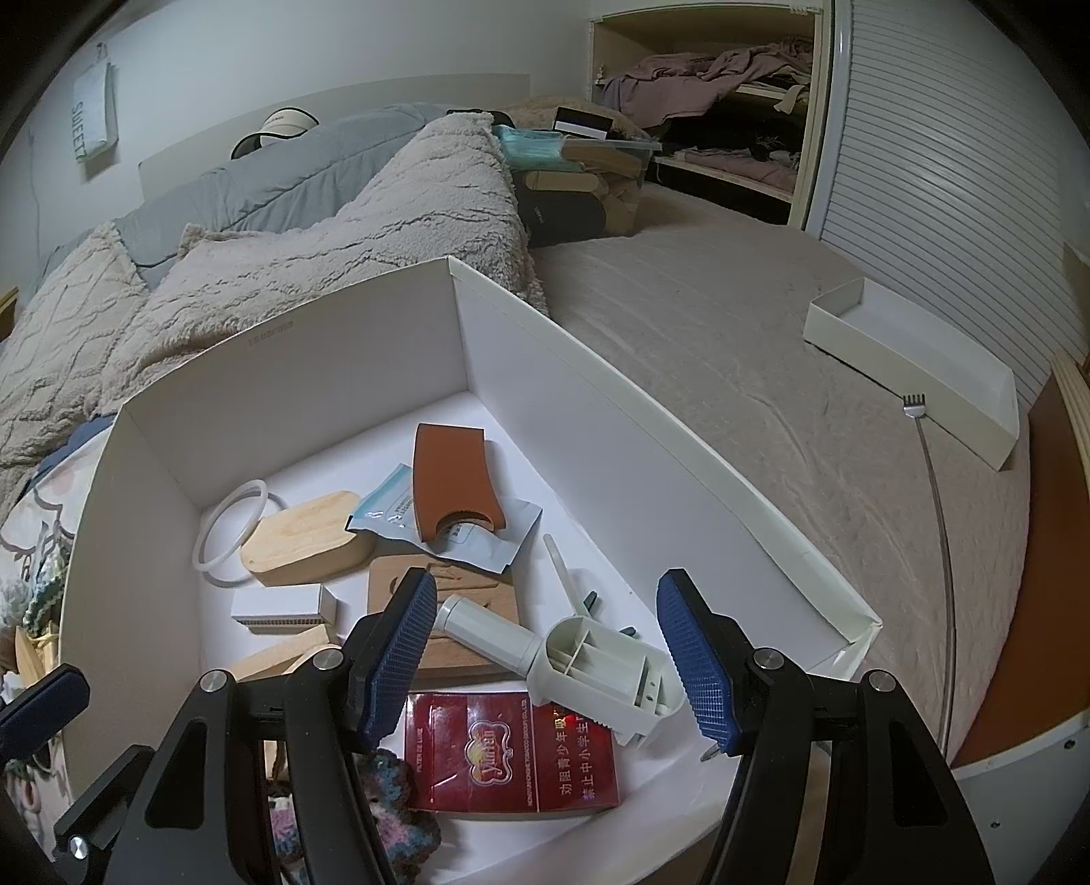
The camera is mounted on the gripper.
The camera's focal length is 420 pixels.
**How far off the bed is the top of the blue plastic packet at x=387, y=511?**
5.1 centimeters.

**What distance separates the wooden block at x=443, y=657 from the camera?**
17.1 centimeters.

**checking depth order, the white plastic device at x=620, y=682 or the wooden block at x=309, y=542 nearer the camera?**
The white plastic device.

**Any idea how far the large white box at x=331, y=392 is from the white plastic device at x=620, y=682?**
25.9 centimeters.

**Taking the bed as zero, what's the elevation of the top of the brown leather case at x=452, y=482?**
5.8 centimeters.

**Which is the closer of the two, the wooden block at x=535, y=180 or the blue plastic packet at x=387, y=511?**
The blue plastic packet.

